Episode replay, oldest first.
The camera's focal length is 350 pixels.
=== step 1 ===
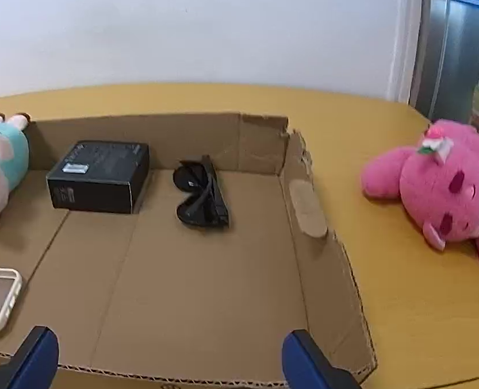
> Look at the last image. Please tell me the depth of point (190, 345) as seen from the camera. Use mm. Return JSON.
{"value_mm": 250}
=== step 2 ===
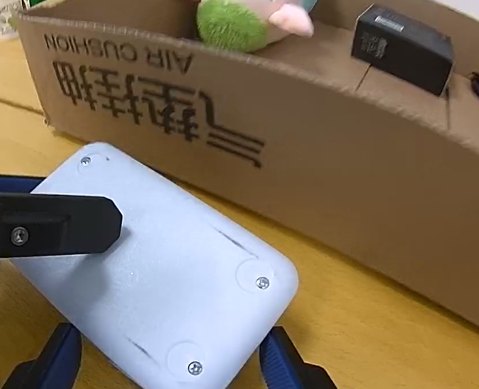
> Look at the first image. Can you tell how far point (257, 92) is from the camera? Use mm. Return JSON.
{"value_mm": 831}
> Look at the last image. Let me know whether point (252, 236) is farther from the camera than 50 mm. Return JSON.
{"value": true}
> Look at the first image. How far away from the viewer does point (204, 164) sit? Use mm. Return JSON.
{"value_mm": 426}
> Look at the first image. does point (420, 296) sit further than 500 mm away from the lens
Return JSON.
{"value": false}
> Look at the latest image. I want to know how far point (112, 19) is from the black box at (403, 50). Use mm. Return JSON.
{"value_mm": 256}
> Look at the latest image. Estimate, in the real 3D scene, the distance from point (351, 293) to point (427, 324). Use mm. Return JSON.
{"value_mm": 43}
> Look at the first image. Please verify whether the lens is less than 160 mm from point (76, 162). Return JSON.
{"value": false}
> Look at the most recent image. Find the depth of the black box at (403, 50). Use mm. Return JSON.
{"value_mm": 291}
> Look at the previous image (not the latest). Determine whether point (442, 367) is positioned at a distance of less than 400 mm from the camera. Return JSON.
{"value": true}
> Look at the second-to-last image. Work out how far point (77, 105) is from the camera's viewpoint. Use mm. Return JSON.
{"value_mm": 719}
